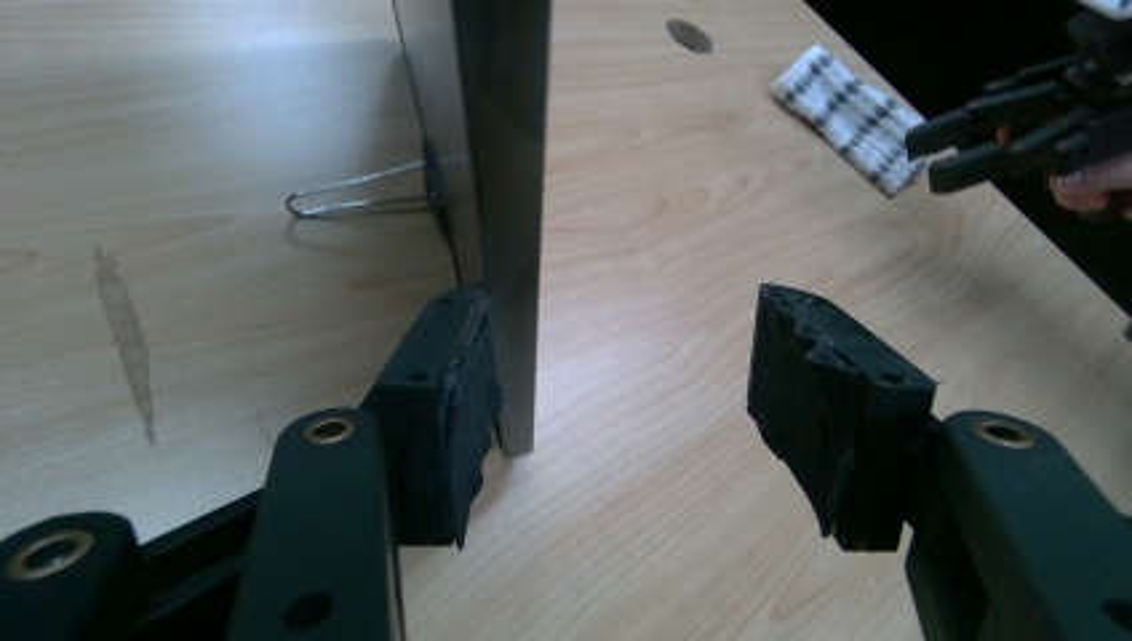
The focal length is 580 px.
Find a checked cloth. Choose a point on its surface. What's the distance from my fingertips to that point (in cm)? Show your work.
Where the fingertips would meet: at (617, 330), depth ≈ 11.2 cm
Checked cloth: at (847, 113), depth ≈ 51.8 cm
Ahead = object depth − fingertip depth = 51.8 − 11.2 = 40.6 cm
Right of the fingertips ≈ 24.3 cm
Down from the fingertips ≈ -18.8 cm
Total distance = √(ahead² + right² + down²) = √(40.6² + 24.3² + (-18.8)²) = 50.9 cm
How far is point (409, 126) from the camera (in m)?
0.34
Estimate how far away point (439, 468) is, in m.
0.08
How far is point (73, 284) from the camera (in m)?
0.23
